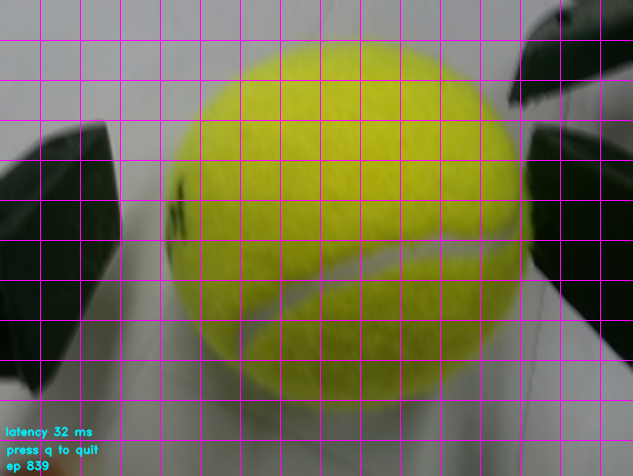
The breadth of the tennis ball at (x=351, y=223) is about 5.5 centimetres.
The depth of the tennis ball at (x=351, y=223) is 6.6 centimetres.
